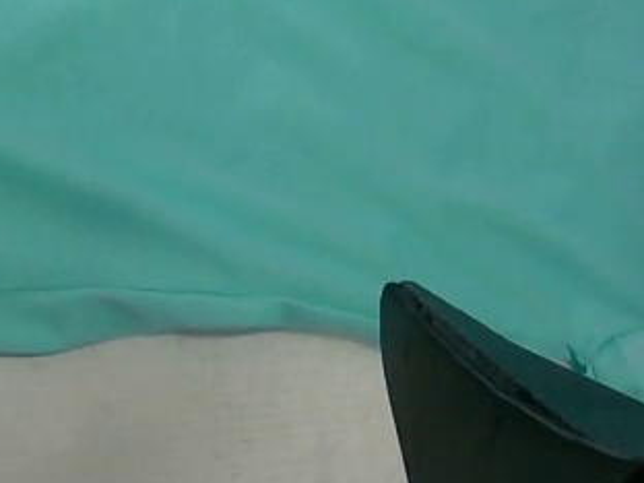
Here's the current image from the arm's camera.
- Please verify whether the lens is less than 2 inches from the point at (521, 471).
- Nope
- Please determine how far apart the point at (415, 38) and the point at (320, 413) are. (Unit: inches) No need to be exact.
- Roughly 7 inches
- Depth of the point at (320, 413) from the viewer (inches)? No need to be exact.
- Roughly 12 inches
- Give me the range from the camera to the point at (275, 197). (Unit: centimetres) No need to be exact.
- Roughly 31 centimetres
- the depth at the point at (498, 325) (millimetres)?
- Roughly 354 millimetres
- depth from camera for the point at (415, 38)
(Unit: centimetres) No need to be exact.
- Roughly 36 centimetres
